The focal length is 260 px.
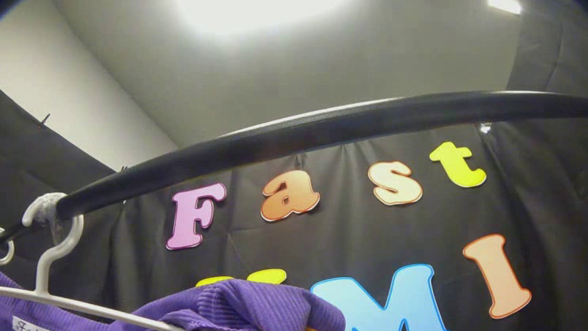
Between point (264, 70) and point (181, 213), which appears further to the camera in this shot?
point (264, 70)

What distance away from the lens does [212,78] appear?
1908 mm

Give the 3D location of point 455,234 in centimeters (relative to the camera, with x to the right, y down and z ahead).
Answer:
(48.1, 20.8, 61.5)

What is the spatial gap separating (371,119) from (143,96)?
2392 millimetres

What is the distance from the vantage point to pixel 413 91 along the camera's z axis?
6.781ft

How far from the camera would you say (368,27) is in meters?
1.552

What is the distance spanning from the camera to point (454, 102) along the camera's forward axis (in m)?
0.089

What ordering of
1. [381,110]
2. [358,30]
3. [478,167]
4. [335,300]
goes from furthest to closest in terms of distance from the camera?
[358,30] → [478,167] → [335,300] → [381,110]

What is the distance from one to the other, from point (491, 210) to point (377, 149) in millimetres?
543

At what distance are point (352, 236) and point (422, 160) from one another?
47.1cm

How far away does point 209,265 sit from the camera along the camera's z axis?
0.744 meters

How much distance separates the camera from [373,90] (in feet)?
6.870

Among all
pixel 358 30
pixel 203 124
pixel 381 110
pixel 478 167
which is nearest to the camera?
pixel 381 110

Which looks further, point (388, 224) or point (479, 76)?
point (479, 76)

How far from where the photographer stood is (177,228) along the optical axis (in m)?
0.920

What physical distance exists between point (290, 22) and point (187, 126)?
144.2 cm

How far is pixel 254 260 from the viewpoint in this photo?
0.724m

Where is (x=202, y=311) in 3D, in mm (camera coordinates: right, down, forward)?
(-52, 89, 112)

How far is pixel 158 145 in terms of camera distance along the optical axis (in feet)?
7.285

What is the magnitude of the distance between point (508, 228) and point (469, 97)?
2.615 ft

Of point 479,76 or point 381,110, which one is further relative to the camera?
point 479,76

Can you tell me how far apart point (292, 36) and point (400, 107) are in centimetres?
186.9

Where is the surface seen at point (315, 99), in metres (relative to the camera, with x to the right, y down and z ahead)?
(0.185, -0.669, 2.175)
